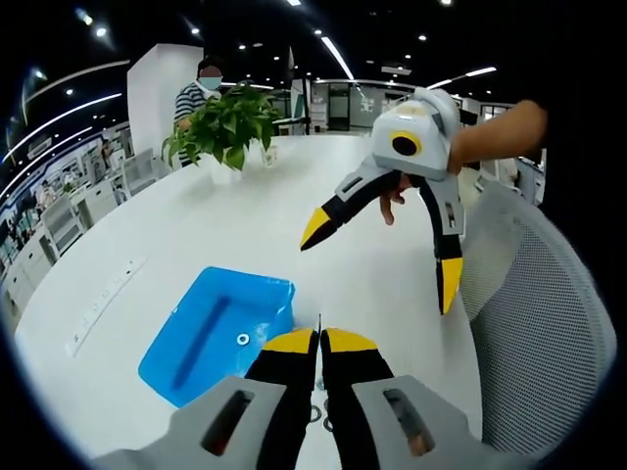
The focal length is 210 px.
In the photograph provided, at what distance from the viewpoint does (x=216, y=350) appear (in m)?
0.19

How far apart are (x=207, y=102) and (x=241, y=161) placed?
10.52 inches

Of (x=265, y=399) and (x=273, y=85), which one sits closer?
(x=265, y=399)

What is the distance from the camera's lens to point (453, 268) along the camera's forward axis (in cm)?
14.8

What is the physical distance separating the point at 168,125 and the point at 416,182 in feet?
10.69

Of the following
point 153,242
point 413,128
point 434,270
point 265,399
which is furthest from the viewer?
point 153,242

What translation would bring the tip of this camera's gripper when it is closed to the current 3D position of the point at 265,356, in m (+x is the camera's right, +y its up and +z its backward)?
(-0.026, 0.008, 0.041)

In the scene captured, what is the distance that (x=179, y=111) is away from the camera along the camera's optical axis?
0.95m

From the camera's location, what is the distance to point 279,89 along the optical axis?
15.257 feet

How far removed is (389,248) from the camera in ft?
1.14

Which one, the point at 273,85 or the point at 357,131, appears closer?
the point at 273,85

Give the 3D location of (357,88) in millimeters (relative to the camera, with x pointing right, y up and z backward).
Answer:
(1199, 4505, -5076)

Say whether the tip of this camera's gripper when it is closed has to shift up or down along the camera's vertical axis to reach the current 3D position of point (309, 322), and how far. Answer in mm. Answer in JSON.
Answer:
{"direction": "down", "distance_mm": 44}

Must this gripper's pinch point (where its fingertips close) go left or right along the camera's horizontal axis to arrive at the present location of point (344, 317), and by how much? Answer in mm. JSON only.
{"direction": "right", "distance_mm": 29}

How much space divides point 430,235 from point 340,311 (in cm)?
25.6

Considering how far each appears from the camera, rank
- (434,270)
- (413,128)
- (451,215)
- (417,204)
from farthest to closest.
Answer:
(417,204), (434,270), (451,215), (413,128)

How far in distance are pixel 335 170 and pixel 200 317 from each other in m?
0.64

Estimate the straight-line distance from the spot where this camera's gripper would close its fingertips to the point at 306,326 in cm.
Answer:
12.3

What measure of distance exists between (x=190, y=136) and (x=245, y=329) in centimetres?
58.1

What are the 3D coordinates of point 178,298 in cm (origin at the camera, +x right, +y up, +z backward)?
(-21.0, -9.4, -25.2)

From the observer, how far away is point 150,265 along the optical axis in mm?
307

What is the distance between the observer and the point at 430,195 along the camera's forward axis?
17.8cm

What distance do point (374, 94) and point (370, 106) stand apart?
42.4cm

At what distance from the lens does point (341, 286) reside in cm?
27.9

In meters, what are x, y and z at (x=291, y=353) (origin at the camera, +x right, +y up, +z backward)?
(-0.012, -0.052, -0.080)

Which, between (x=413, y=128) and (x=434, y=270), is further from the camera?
(x=434, y=270)

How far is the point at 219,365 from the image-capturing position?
0.17 m
